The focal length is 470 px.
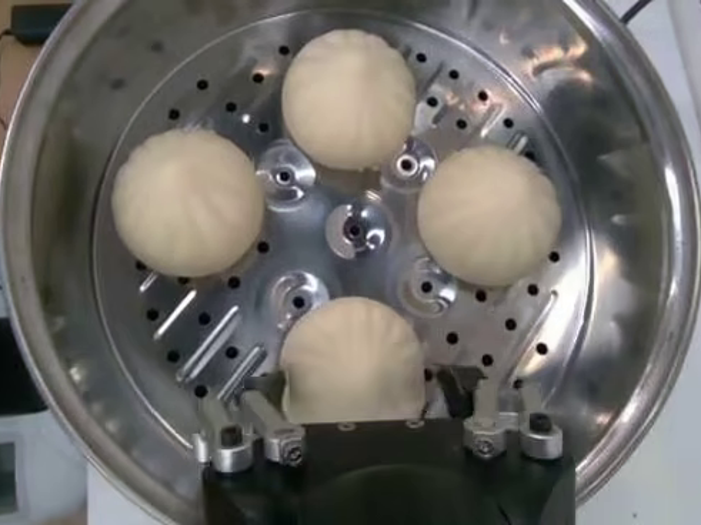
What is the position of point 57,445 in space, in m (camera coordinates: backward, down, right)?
(-0.799, 0.321, -0.513)

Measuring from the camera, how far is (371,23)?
0.29 m

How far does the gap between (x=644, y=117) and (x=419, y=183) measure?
0.11m

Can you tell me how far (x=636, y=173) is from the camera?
236 mm

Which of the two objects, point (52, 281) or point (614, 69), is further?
point (614, 69)

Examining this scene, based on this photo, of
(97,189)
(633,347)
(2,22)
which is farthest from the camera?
(2,22)

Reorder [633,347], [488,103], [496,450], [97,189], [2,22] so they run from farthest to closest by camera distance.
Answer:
[2,22] > [488,103] > [97,189] > [633,347] > [496,450]

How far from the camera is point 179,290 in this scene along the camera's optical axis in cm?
24.9

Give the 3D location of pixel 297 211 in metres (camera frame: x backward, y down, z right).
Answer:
(-0.266, -0.028, -0.030)

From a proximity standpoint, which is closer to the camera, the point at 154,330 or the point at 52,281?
the point at 52,281

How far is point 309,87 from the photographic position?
242 millimetres

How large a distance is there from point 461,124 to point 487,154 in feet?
0.16

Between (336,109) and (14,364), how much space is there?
819 millimetres

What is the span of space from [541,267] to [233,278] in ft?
0.58

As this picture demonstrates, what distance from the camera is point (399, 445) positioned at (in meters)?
0.15

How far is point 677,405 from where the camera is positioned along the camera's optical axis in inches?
16.79

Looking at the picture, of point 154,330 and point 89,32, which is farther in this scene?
point 154,330

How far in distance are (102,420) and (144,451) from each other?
47 millimetres

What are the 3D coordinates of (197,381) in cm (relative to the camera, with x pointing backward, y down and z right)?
(-24.0, 6.2, -7.9)

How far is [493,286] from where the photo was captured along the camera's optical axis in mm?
260

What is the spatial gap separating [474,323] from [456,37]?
17.2 centimetres

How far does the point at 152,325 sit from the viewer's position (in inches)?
9.55

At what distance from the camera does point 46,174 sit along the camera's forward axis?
202 millimetres
